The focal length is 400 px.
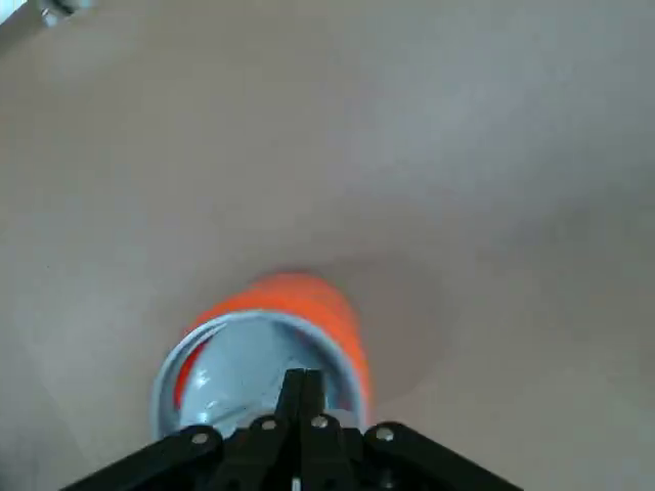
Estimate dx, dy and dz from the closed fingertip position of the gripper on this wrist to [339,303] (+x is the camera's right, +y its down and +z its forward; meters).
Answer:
(0.021, 0.010, 0.304)

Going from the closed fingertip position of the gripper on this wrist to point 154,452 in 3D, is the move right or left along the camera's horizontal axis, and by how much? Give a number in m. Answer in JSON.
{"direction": "left", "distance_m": 0.034}

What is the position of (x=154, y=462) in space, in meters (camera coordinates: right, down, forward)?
(-0.041, 0.051, 0.093)

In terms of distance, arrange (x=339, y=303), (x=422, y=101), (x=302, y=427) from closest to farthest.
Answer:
(x=302, y=427) < (x=339, y=303) < (x=422, y=101)

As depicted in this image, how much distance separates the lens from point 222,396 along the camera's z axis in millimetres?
320

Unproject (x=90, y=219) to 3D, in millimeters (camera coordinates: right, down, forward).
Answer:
(-312, -37, 515)

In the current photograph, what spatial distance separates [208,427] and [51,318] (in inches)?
20.95

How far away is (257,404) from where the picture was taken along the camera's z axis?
0.313 metres

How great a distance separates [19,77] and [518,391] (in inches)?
29.96

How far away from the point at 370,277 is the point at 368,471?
1.342ft

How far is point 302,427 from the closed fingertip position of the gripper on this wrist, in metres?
0.048

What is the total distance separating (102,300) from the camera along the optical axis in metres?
0.518

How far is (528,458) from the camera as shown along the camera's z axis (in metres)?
0.508

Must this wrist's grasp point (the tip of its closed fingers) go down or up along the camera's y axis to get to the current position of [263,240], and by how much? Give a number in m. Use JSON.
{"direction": "up", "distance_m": 0.063}

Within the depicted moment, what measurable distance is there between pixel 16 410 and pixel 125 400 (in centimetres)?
14.8

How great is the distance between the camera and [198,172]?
20.05 inches

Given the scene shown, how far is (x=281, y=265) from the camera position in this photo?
51.0 cm

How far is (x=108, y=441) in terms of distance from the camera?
523 mm

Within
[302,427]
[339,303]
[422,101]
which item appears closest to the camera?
[302,427]

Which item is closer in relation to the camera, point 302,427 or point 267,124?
point 302,427

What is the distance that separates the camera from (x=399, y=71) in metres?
0.497

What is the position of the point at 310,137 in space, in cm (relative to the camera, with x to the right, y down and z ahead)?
(-2.3, -13.9, 50.3)

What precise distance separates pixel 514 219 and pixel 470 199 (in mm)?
61

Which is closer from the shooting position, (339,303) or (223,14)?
(339,303)

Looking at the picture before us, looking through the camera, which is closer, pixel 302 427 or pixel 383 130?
pixel 302 427

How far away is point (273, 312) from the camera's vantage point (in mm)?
318

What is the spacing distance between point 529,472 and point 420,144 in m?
0.445
